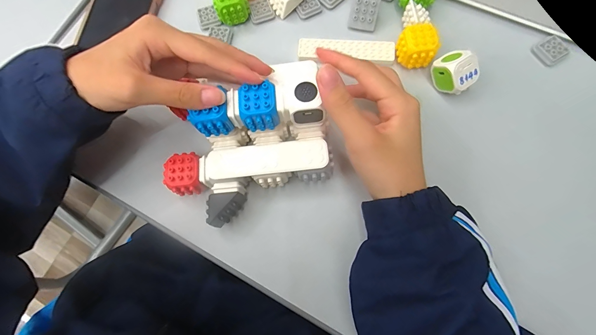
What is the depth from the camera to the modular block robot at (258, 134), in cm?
25.9
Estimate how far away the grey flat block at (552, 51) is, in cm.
30.9
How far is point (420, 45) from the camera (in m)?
0.289
